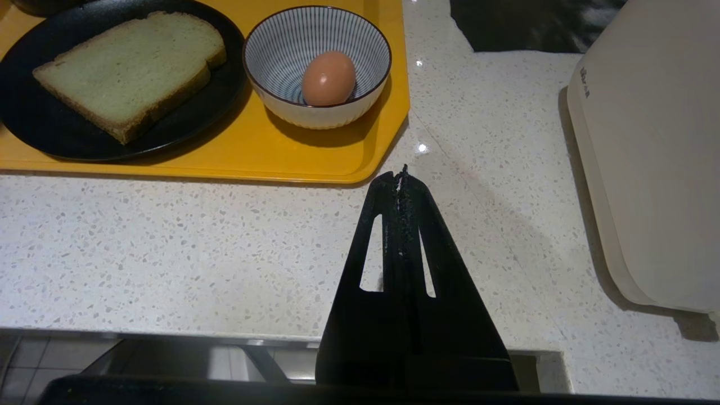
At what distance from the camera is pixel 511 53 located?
390 millimetres

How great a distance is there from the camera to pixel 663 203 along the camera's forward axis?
0.215m

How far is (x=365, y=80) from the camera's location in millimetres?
300

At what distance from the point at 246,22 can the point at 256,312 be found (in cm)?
30.2

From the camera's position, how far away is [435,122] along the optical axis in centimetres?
33.6

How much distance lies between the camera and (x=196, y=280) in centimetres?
25.4

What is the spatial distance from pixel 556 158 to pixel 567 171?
0.015 metres

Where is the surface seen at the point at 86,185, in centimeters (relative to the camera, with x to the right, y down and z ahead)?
(-21.6, -1.6, 28.0)

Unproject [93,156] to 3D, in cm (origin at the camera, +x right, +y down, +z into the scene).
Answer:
(-20.6, -3.8, 27.4)

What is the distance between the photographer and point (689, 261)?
0.201 metres

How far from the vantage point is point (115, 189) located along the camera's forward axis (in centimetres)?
28.0

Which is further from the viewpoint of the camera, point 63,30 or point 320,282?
point 63,30

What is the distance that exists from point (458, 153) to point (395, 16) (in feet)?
0.498

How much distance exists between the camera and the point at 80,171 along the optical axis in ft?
0.894

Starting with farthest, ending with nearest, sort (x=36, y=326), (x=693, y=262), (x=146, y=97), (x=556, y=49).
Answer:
(x=556, y=49), (x=146, y=97), (x=36, y=326), (x=693, y=262)

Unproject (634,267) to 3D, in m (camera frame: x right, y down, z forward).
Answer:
(0.176, 0.040, 0.233)

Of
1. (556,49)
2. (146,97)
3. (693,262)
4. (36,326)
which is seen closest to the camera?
(693,262)

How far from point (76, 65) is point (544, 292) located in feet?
1.378

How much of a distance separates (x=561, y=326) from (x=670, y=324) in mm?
86

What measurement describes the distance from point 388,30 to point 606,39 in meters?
0.184

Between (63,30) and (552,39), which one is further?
(552,39)

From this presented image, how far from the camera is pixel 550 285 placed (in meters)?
0.272

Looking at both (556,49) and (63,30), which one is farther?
(556,49)
